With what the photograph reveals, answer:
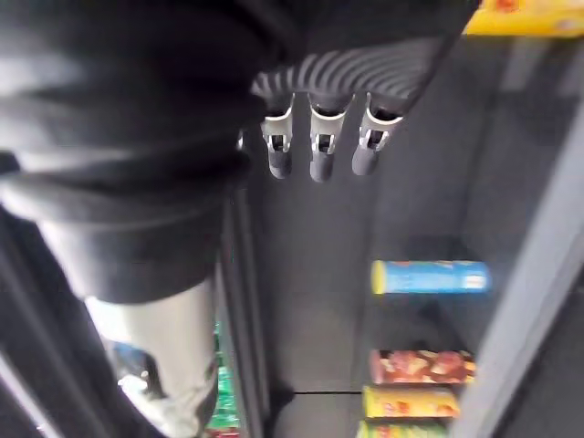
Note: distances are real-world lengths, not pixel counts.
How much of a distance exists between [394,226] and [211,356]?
21.59 inches

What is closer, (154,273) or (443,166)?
(154,273)

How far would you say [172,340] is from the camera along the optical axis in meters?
0.072

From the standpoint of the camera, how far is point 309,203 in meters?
0.559

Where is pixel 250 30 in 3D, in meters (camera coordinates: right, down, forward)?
(-0.006, -0.037, 0.051)

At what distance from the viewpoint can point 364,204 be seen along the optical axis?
0.556m

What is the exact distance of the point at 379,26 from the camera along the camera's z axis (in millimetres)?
60

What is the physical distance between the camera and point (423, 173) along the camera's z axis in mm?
519

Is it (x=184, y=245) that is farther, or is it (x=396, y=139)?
(x=396, y=139)

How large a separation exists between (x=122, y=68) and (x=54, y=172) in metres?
0.023

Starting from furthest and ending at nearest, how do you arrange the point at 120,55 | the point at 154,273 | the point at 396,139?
the point at 396,139
the point at 154,273
the point at 120,55

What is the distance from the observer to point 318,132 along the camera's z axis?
151 mm

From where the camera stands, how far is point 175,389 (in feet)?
0.254

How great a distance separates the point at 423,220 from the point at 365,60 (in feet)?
1.804

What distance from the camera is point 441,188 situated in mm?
524

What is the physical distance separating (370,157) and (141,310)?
144mm

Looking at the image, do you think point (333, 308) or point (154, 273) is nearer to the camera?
point (154, 273)

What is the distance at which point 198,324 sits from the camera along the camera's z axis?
76 mm

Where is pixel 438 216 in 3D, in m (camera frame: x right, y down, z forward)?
(0.305, -0.027, 0.547)

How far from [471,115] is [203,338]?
56.3 cm

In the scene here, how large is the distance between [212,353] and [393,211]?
536 mm

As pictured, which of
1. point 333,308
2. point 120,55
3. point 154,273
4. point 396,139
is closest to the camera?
point 120,55

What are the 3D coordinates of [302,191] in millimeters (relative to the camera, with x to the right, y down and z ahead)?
(35, -77, 547)
